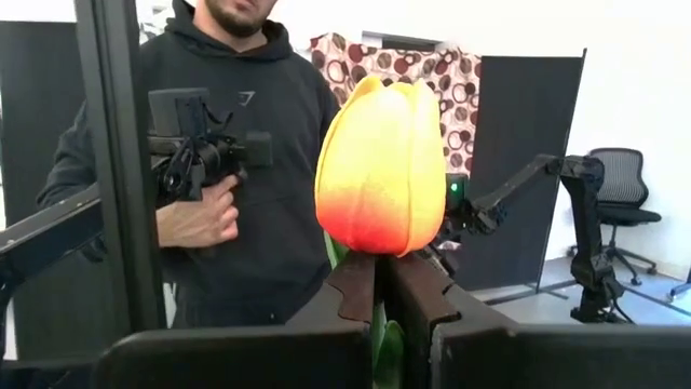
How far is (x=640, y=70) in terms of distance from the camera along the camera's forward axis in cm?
310.8

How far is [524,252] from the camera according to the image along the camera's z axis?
2791 millimetres

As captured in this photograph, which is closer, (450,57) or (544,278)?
(450,57)

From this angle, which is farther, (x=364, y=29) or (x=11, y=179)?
(x=364, y=29)

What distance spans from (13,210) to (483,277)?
291.4cm

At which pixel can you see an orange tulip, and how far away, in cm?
[380, 162], 9.0 cm

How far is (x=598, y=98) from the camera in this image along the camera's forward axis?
126.33 inches

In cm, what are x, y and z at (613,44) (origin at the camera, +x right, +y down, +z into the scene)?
(231.2, -132.2, 307.3)

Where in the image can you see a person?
(283, 216)

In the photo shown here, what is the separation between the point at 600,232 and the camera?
2.503ft

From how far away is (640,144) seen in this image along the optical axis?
10.292 ft

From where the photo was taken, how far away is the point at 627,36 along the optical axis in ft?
10.077

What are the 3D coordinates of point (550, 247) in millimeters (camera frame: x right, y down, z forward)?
(1959, 534, 3459)

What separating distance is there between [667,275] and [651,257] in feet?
0.566

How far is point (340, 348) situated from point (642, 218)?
3.975 m

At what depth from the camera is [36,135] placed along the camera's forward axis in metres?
1.601

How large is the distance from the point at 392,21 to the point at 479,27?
74.5cm

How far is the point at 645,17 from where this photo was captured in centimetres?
303.4

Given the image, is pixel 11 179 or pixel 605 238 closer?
pixel 11 179
